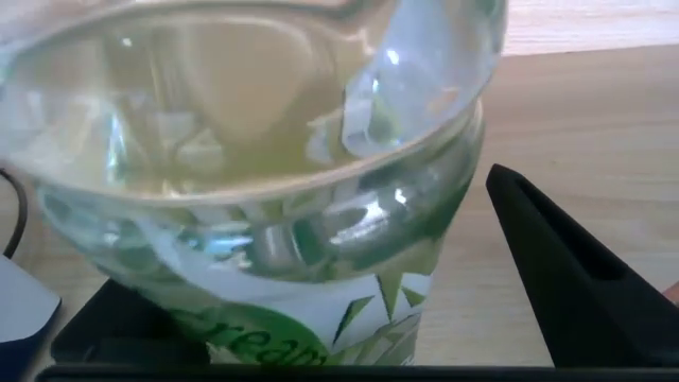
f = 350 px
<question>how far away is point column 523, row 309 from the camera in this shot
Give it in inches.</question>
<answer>about 7.3 in</answer>
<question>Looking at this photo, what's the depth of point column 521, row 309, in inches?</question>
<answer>about 7.3 in</answer>
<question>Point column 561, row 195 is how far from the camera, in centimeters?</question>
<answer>about 23.7 cm</answer>
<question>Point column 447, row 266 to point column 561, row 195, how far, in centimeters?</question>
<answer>about 10.3 cm</answer>
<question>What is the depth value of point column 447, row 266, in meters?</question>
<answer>about 0.206 m</answer>
